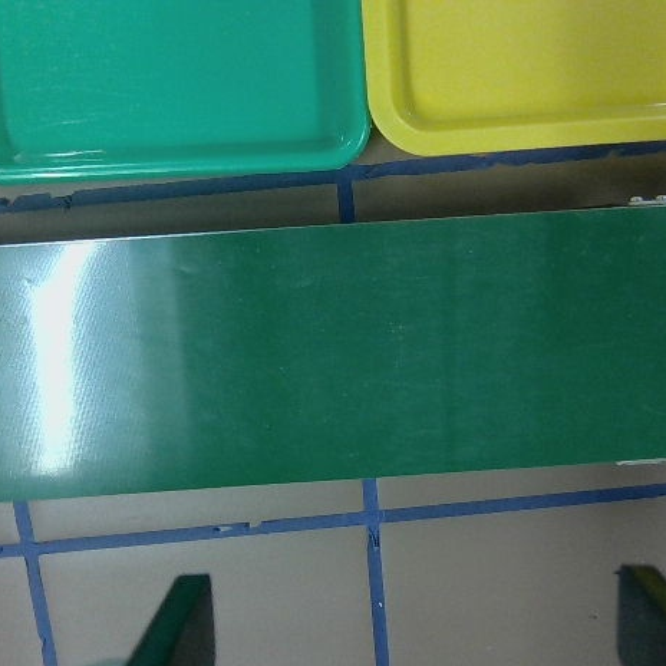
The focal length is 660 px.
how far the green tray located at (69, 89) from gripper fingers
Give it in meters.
0.391 m
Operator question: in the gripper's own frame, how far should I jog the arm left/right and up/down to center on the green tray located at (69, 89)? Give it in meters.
left 0.197 m, up 0.194 m
